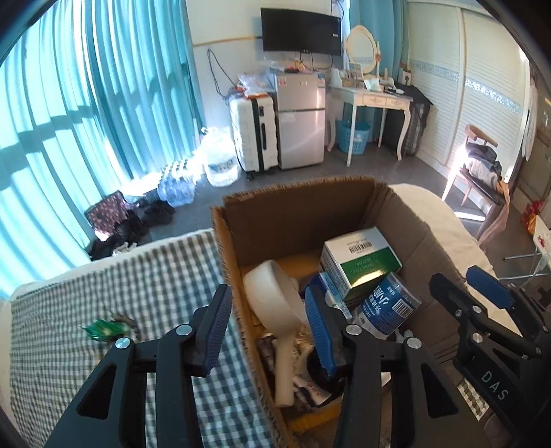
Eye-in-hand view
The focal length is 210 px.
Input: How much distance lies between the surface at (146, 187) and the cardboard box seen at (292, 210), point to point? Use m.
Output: roughly 1.86m
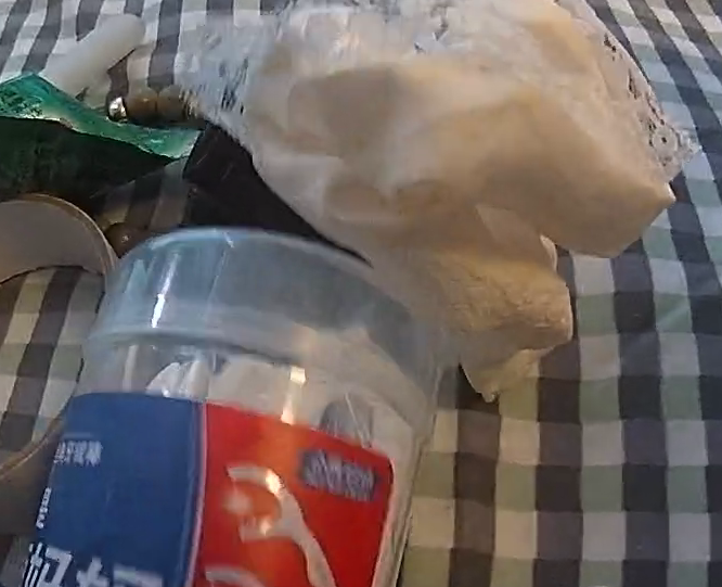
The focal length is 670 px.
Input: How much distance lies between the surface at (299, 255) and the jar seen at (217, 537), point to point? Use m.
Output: roughly 0.04m
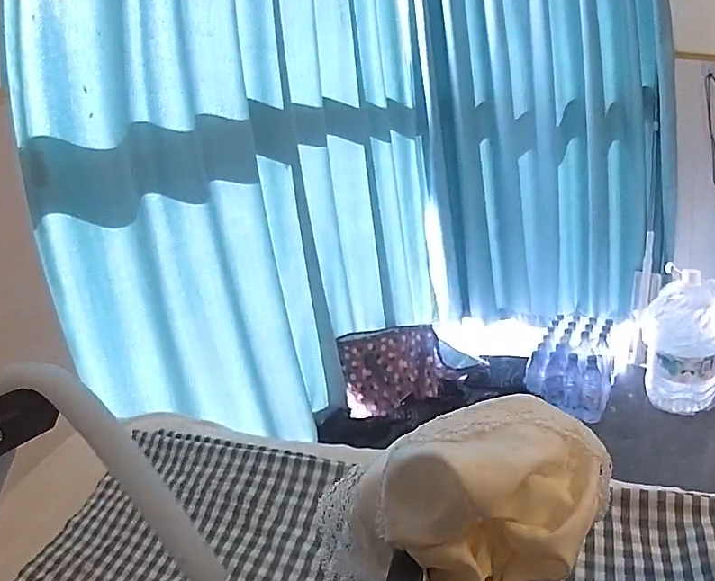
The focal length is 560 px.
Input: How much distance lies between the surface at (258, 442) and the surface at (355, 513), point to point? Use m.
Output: roughly 0.62m
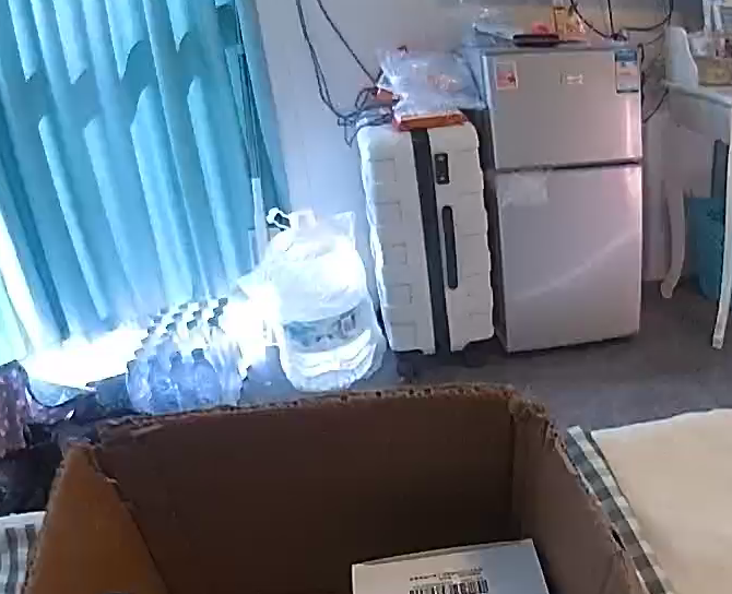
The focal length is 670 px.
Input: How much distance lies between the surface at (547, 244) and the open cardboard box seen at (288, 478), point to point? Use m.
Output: roughly 1.43m
